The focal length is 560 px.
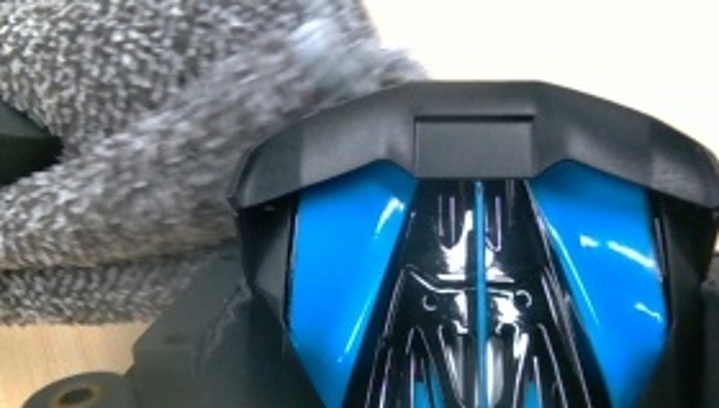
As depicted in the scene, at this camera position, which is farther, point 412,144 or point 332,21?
point 332,21

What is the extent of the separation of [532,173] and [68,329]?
216 mm

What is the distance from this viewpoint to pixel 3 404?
0.707 feet

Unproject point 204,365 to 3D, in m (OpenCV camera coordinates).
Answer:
(-0.017, 0.018, 0.063)

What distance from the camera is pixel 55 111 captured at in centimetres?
10.4

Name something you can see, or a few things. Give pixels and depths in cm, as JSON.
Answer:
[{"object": "towel", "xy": [101, 127], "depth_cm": 10.4}, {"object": "car", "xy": [473, 319], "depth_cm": 7.1}]

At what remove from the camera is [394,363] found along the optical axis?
0.07m

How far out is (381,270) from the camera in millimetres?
72

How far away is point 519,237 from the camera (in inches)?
2.86

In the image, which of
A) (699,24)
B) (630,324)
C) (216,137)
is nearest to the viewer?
(630,324)

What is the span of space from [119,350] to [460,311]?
186mm

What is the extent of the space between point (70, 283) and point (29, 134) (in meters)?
0.03

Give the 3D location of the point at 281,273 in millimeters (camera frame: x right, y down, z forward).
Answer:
(-10, 9, 74)

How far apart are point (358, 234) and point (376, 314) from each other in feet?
0.04

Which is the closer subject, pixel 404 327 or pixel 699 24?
pixel 404 327

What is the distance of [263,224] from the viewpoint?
0.251ft

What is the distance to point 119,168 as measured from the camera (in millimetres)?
100

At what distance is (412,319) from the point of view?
0.238 ft
